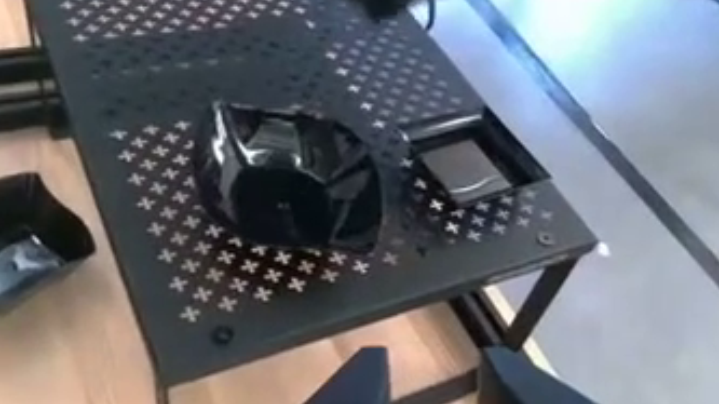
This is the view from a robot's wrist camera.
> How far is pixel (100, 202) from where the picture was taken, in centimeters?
Somewhere near 31.4 centimeters.
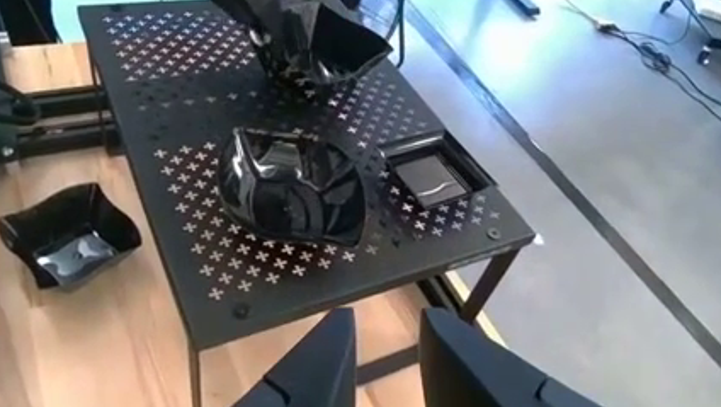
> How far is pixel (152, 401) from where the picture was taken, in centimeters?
Somewhere near 38.5 centimeters.
